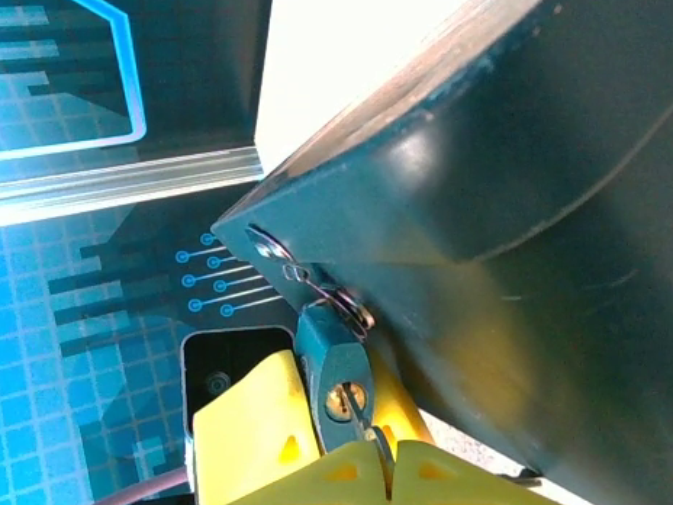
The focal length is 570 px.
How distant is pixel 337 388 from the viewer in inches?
4.33

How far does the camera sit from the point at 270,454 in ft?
0.37

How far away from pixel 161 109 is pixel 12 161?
197mm

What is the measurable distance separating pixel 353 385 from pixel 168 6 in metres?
0.57

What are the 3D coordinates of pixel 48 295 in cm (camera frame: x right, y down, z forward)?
(-37.0, 5.6, 76.0)

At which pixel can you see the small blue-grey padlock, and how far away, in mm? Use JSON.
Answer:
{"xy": [334, 370], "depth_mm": 109}

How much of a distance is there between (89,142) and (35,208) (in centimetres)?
12.4

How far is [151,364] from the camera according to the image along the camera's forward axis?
75.0 cm

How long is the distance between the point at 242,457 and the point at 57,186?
772 mm

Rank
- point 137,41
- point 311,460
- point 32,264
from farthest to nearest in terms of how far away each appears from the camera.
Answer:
point 32,264 > point 137,41 > point 311,460

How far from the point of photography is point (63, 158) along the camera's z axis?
762mm

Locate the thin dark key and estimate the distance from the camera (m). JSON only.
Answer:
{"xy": [363, 423], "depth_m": 0.112}

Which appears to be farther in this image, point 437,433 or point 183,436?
point 183,436

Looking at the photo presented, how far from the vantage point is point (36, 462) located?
685mm

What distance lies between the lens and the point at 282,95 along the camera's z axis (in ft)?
2.06

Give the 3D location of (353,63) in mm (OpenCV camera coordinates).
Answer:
(13, -141, 425)

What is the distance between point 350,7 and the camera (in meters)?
0.41

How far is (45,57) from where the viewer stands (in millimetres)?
603

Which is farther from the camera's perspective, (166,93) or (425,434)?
(166,93)

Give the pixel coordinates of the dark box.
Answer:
(612, 185)
